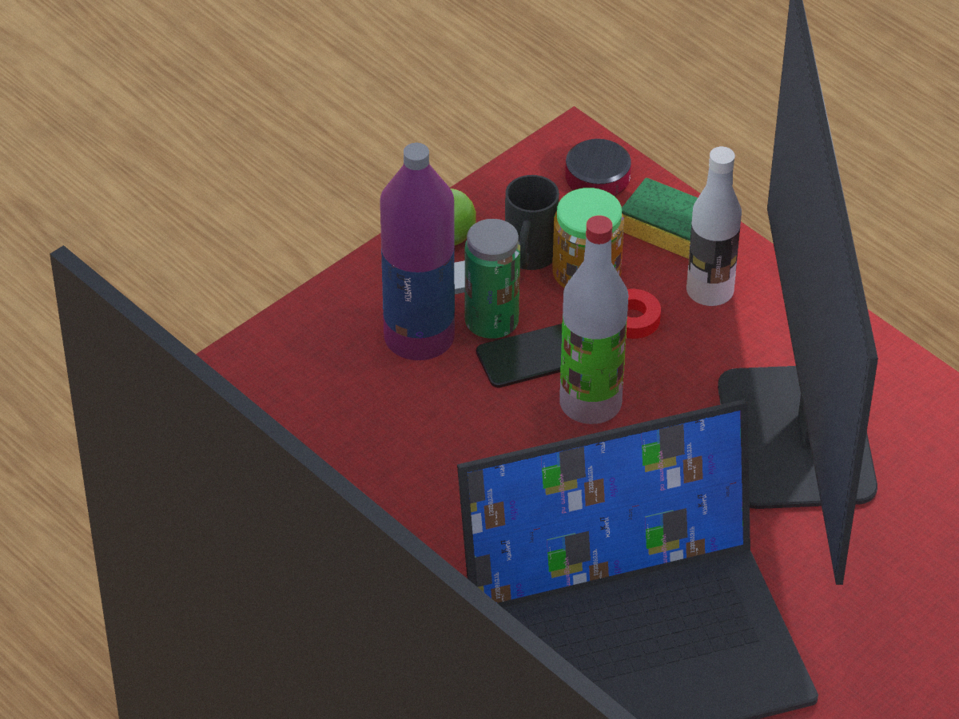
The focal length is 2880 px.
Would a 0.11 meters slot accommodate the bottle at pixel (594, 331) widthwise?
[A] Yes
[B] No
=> [A]
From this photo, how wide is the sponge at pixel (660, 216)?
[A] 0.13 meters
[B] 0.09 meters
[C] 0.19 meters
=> [B]
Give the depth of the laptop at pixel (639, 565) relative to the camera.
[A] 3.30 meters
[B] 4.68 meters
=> [A]
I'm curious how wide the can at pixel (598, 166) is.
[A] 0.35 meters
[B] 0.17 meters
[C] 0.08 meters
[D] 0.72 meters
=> [C]
